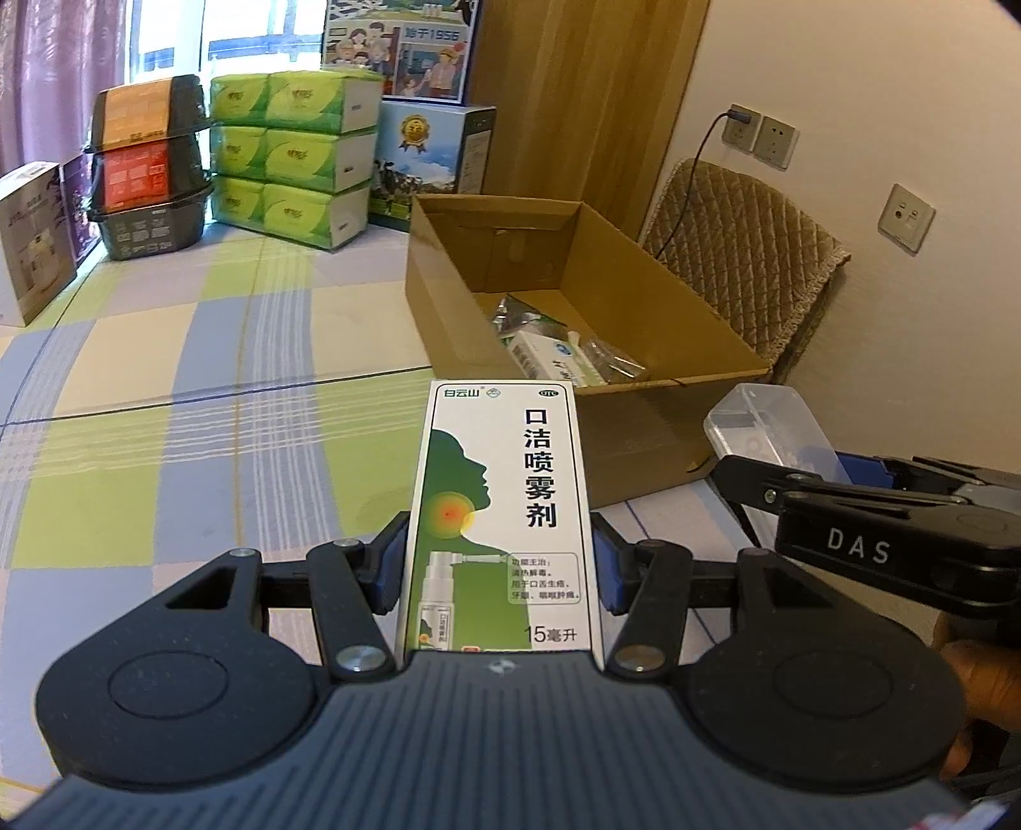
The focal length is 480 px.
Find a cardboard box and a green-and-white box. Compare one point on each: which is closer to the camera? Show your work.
Cardboard box: pixel (476, 249), depth ≈ 53.5 cm
Green-and-white box: pixel (501, 563), depth ≈ 12.5 cm
Comparison: 12.5 < 53.5
Answer: green-and-white box
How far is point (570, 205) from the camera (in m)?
0.53
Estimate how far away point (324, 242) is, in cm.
59.0
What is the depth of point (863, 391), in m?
0.63
